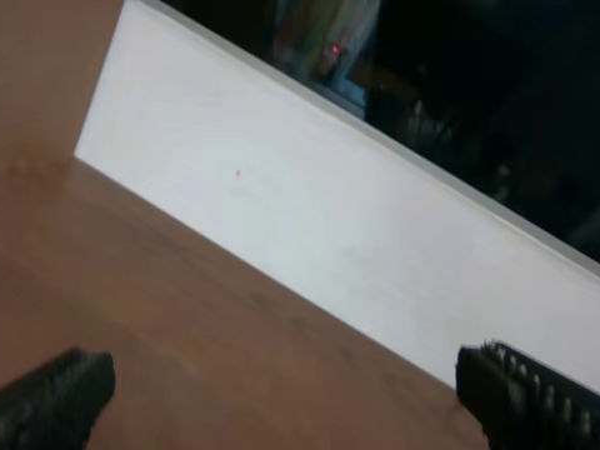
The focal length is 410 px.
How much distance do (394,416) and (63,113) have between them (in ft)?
2.785

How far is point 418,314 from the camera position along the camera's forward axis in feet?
2.825

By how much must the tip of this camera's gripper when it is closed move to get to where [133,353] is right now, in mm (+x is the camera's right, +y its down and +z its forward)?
(-222, 140, 444)

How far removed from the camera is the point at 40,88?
70.3 cm

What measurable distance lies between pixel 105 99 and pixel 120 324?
513 mm

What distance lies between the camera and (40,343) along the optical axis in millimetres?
481

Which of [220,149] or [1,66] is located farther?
[220,149]

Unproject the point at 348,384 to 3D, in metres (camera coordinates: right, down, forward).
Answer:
(0.085, 0.283, 0.721)

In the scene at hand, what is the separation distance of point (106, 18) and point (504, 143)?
84.0cm

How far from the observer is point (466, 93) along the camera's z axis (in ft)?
2.815

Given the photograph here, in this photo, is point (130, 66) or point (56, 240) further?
point (130, 66)

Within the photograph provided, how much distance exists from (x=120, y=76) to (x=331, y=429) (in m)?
0.771

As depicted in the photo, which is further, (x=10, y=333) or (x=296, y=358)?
(x=296, y=358)

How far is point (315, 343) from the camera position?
2.527 ft

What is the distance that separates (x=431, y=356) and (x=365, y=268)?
24.7 centimetres

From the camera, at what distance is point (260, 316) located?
75.3 centimetres

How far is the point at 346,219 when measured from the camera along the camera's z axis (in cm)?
82.8

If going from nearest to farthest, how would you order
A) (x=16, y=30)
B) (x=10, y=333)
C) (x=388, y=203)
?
(x=10, y=333) → (x=16, y=30) → (x=388, y=203)

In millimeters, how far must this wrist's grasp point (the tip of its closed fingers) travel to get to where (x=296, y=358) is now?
643

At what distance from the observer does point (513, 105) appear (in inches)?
33.55

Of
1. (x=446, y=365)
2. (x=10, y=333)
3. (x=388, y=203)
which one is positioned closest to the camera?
(x=10, y=333)

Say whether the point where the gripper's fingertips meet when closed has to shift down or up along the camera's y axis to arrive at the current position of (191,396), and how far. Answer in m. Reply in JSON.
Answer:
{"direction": "down", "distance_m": 0.194}

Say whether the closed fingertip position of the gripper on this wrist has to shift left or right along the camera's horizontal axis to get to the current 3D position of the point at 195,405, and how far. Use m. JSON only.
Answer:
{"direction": "left", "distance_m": 0.132}

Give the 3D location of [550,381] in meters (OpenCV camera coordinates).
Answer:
(0.045, 0.028, 0.074)

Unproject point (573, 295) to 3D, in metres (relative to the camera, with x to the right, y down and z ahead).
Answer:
(0.527, 0.137, 0.797)

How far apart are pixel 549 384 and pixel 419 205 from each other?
2.458 feet

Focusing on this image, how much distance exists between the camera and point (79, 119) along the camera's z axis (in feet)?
2.752
